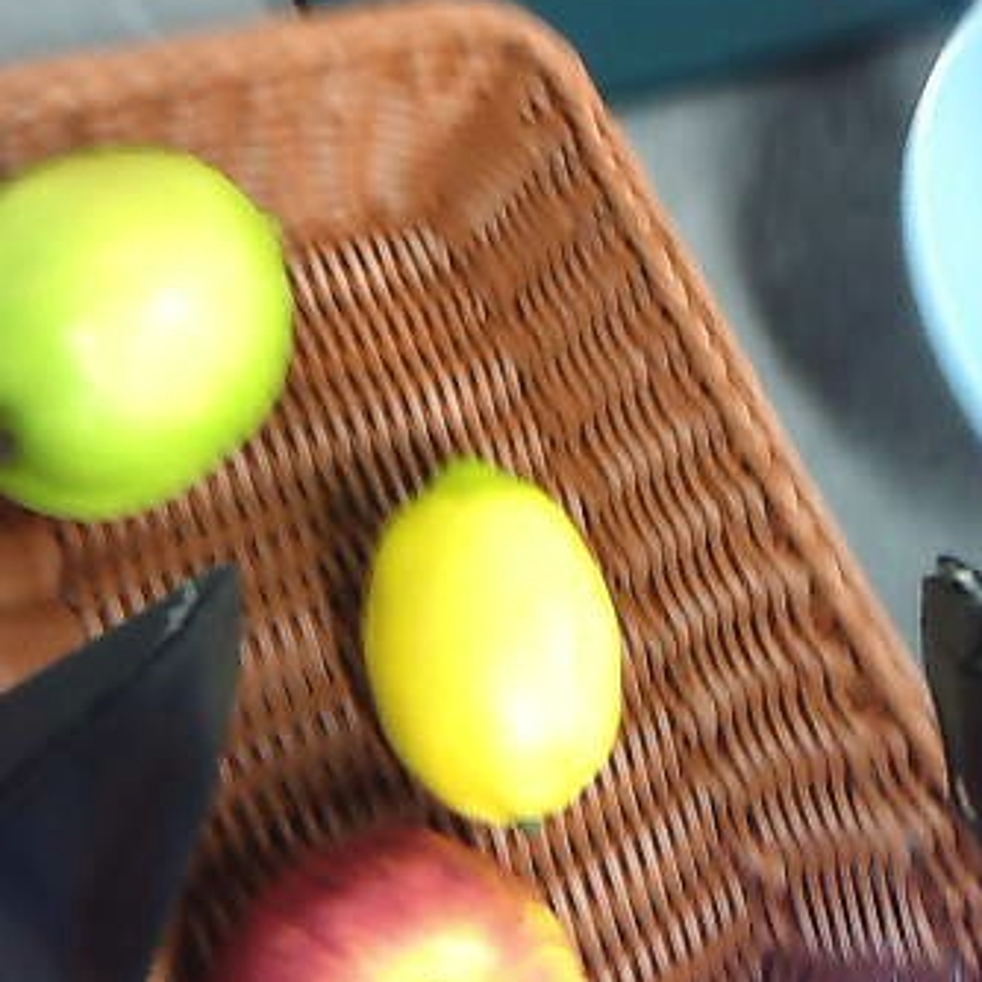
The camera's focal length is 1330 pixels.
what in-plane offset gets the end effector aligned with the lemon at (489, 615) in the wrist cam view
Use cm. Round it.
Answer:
2 cm to the left / 8 cm down
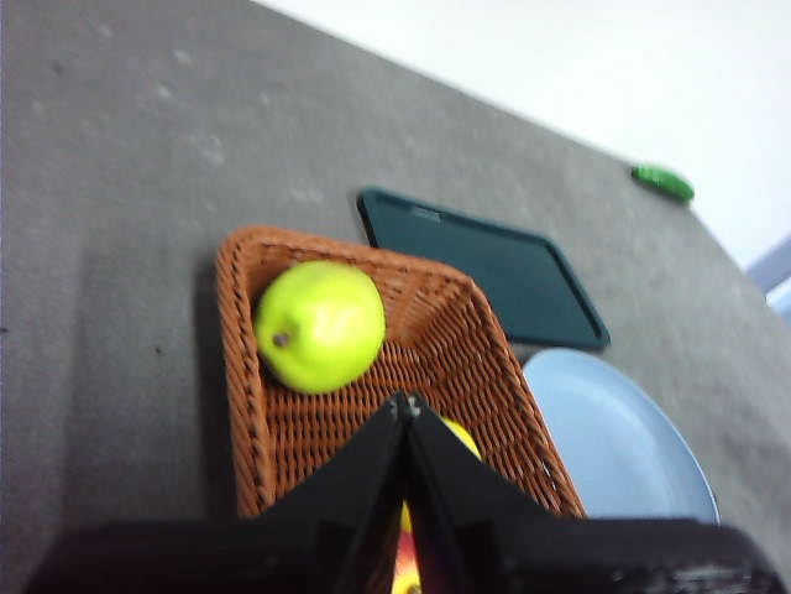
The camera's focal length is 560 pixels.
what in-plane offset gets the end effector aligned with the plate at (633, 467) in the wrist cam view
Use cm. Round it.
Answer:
19 cm to the right / 23 cm down
